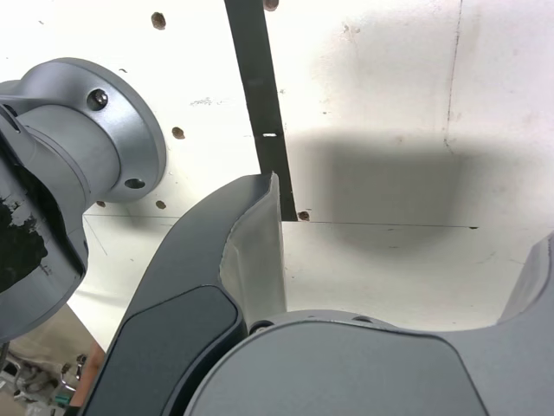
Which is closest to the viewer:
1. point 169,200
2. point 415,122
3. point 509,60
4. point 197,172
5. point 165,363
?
point 165,363

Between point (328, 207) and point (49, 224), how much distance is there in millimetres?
166

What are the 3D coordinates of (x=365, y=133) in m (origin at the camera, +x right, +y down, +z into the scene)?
(0.053, -0.043, 0.196)

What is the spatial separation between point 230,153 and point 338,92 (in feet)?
0.264

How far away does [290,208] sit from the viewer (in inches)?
9.51

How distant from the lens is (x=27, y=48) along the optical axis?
0.694ft

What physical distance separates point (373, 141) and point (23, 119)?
201 millimetres

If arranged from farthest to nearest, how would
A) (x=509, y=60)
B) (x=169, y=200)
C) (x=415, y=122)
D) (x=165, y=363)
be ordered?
1. (x=169, y=200)
2. (x=415, y=122)
3. (x=509, y=60)
4. (x=165, y=363)

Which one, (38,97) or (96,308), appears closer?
(38,97)

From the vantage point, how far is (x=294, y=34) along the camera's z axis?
173mm

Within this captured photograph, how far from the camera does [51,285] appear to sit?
176 mm

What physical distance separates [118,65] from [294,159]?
0.123 metres

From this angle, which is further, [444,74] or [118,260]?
[118,260]

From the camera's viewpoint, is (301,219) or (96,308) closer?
(301,219)

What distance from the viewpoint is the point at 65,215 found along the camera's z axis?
0.182 m

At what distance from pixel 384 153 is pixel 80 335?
8.389 feet

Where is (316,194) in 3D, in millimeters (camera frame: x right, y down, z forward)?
(29, -9, 230)

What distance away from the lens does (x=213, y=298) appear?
71 millimetres

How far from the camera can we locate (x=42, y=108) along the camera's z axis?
0.199 m

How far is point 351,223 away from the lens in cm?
23.8

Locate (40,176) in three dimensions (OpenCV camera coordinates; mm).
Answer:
(-117, -16, 167)

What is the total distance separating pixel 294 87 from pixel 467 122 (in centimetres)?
9.5

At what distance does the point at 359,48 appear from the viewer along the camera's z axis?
0.559 ft
